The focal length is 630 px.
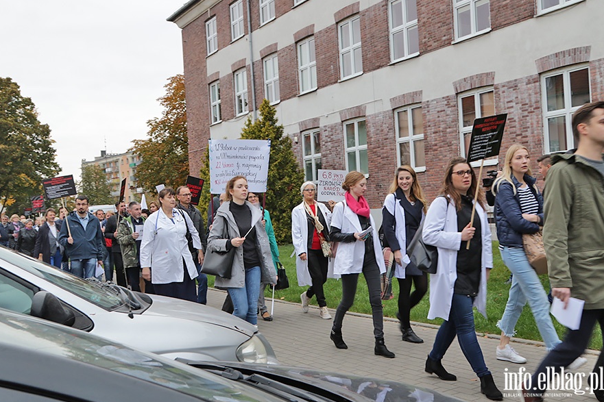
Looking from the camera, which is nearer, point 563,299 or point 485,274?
point 563,299

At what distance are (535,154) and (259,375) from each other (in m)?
14.9

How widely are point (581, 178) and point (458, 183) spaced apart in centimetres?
173

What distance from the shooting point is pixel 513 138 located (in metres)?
16.5

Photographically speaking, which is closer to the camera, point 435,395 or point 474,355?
point 435,395

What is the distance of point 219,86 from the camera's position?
31124 millimetres

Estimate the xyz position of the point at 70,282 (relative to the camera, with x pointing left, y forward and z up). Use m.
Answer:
(1.66, 4.54, -0.58)

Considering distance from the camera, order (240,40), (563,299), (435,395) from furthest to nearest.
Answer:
(240,40), (563,299), (435,395)

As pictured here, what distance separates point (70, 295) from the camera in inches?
162

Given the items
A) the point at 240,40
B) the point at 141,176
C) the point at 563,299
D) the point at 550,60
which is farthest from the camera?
the point at 141,176

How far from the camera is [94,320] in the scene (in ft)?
13.1

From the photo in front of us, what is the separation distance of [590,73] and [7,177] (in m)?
49.9

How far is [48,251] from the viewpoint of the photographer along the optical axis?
15.2 meters

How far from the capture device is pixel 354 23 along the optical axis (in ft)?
72.9

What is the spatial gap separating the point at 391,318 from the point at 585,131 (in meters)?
5.49

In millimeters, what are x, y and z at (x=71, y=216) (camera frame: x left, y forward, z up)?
(4606, 12684, -302)

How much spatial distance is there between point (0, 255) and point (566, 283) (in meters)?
3.70

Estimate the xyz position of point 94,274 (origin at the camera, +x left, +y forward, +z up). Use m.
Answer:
(4.17, 12.72, -1.49)

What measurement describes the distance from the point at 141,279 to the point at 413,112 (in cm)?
1119

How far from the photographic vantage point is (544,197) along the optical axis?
4378 mm

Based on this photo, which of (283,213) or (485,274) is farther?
(283,213)

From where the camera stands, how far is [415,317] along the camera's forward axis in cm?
913

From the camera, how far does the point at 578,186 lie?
4171 millimetres
